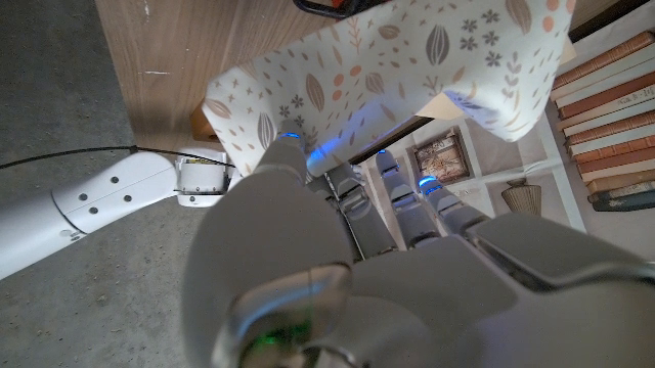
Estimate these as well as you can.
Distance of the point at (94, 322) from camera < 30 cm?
No.
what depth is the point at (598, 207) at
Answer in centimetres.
About 42 cm.
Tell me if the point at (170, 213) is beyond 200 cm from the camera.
No.
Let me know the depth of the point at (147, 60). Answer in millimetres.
I'd say 260 mm.
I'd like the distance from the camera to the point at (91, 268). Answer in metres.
Roughly 0.59 m.
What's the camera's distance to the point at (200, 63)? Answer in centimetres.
Roughly 28 cm.
